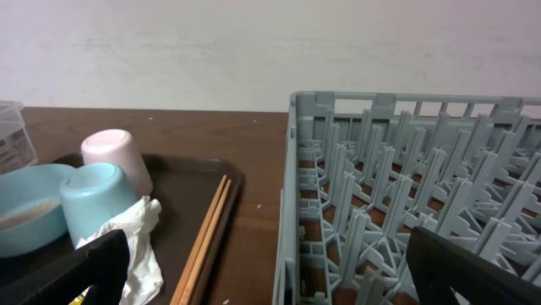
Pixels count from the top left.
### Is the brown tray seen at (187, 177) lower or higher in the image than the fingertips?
higher

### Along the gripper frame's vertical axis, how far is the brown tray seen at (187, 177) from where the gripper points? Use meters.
down: 0.130

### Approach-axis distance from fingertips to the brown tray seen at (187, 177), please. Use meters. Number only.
0.277

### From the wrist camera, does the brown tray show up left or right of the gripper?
left

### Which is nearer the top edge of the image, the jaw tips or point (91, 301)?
the jaw tips

